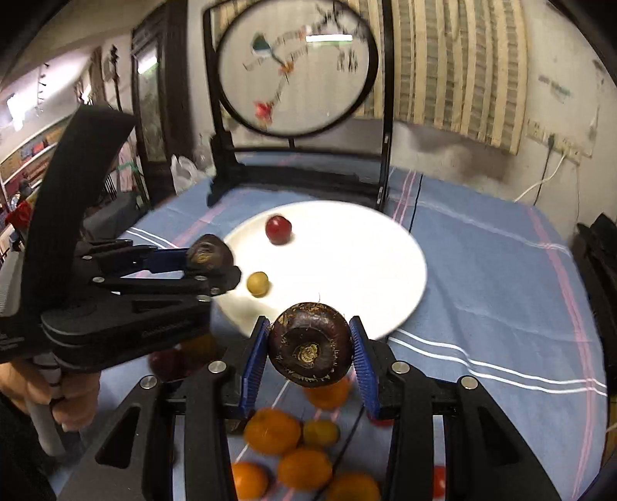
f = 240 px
Is it the case that the surface at (214,342) lies farther from the camera than the round white plate near (347,269)? True or false? False.
Depth of the counter near (482,269) from the viewer? Round it. Tell me briefly. Maybe 0.29 m.
Estimate depth: the surface at (218,217). Round it. Tell me briefly. The surface at (218,217) sits about 0.42 m away.
I want to know how far the surface at (314,390) is from the camera. Round it. Tell me briefly. Depth: 0.17 m.
Camera distance of the surface at (406,128)? Round it. Tell me briefly. Estimated at 0.84 m.
Tell me how far into the scene the surface at (321,237) sits, measured from the camera. Round it. Tell me briefly. Maybe 0.35 m.
